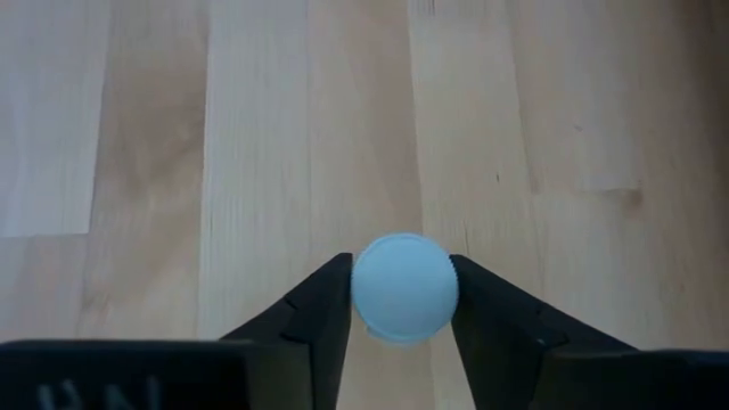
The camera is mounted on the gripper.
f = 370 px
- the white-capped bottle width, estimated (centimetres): 2.6
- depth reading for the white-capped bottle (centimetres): 9.0
